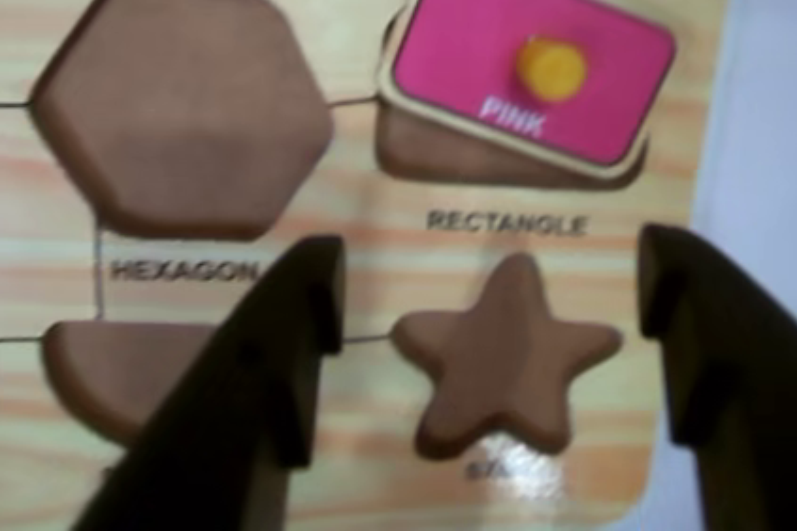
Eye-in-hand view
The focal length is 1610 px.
> the round yellow knob @ 553,68 how wide
(Unit: centimeters) Answer in JSON.
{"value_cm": 1.7}
> Estimate the camera's range to the round yellow knob @ 553,68. (Unit: centimeters) Answer in JSON.
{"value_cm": 36.6}
